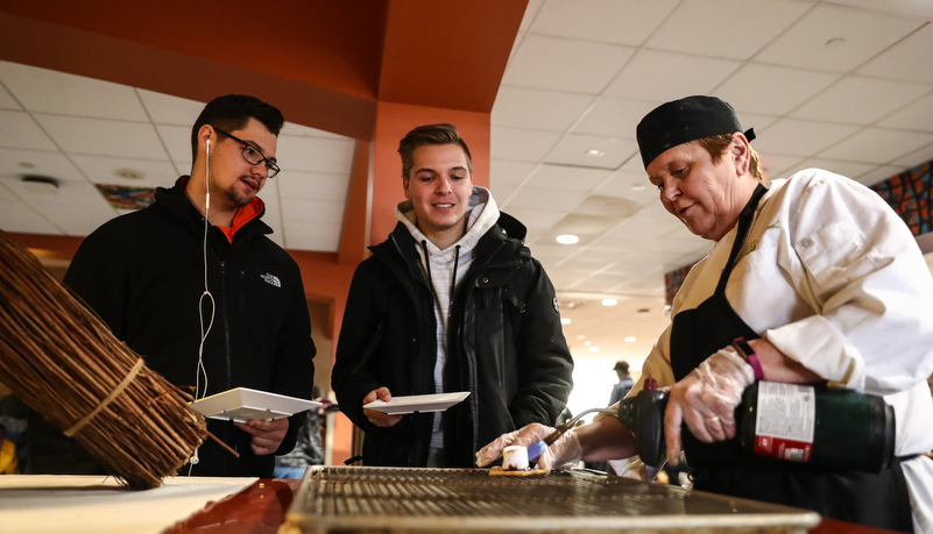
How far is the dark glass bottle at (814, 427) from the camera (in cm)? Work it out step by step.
Edges: (735, 419), (895, 436)
True size ≈ 20.9 cm
Size in pixels = √((895 − 735)² + (436 − 419)²) = 161 px
Focal length ≈ 660 px
Depth = focal length × true size ÷ size in pixels = 660 × 20.9 ÷ 161 = 85.7 cm
